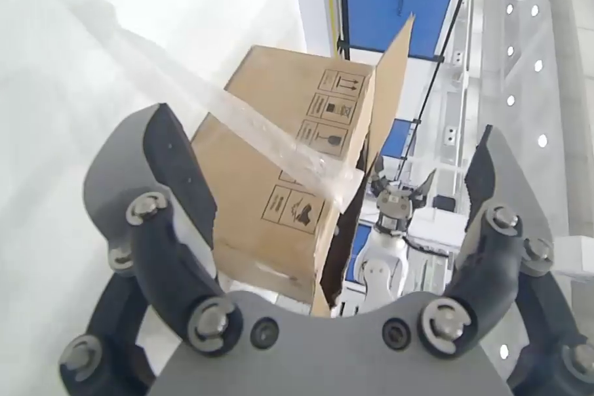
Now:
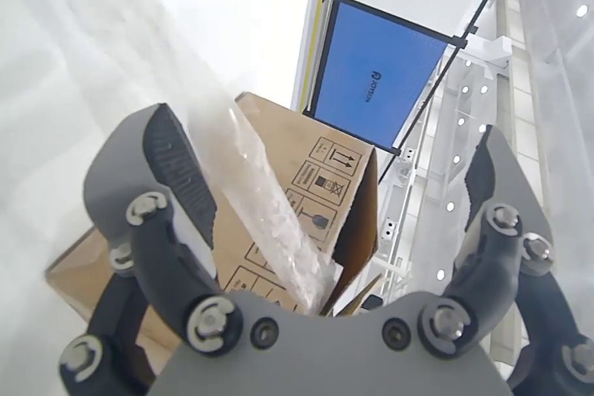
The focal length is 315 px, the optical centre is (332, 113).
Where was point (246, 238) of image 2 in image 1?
[274, 166]
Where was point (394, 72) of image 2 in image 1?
out of view
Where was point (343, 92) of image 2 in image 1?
[372, 11]
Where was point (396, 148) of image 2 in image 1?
[438, 55]
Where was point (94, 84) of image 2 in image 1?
[123, 80]
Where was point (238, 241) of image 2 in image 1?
[270, 169]
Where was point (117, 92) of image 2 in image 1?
[141, 81]
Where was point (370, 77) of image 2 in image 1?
out of view
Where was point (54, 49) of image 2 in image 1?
[84, 64]
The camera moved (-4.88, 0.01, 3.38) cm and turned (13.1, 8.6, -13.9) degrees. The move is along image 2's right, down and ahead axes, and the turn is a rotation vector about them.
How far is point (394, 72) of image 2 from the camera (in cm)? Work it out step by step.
In image 1: out of view, so can't triangulate
Depth ≈ 277.1 cm
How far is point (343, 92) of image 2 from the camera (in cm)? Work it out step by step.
In image 1: (372, 11)
Lens distortion: small
Corrected for the turn = (372, 11) rotated by (-13.1, -8.6, 13.9) degrees = (338, 93)
Parallax in x = 338 - 343 = -5 px, too small to triangulate
Depth ≈ 312.5 cm
